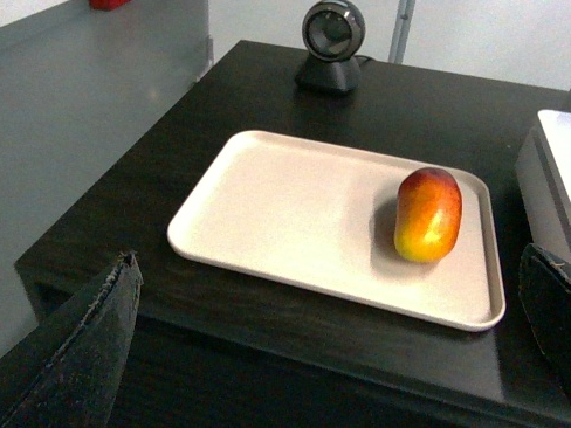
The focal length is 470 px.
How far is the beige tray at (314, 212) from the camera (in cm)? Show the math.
Physical size ≈ 30.5 cm
Edge pixels: (199, 182), (499, 260)
Size in the image = √((499 - 199)² + (260 - 182)²) = 310 px
Depth = focal length · physical size / size in the image = 470 · 30.5 / 310 = 46.2 cm
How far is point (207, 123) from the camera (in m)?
0.625
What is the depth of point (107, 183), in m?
0.509
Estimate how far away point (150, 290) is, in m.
0.395
